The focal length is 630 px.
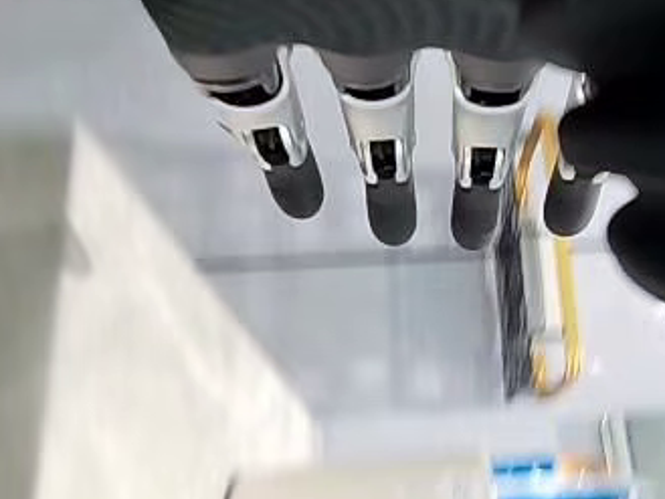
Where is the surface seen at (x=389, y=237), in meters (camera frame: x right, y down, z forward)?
(0.015, -0.003, 0.176)

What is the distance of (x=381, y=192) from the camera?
0.17m

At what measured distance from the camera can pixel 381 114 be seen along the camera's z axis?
0.464 ft

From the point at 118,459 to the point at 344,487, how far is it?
0.418ft

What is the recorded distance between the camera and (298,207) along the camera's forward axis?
0.532 ft

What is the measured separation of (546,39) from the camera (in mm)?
62

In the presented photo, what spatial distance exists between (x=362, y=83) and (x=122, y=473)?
0.548ft

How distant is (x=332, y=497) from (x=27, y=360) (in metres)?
0.16

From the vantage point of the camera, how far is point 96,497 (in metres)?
0.21

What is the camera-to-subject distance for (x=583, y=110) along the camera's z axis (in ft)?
0.22

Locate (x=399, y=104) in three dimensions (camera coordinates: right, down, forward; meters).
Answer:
(0.014, -0.031, 0.140)

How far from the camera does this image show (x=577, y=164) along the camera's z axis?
0.234 feet

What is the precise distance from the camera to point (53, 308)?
217 millimetres

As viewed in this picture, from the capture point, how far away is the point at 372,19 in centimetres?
7.8

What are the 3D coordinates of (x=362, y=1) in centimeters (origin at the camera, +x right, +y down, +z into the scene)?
(0.4, -2.7, 7.4)
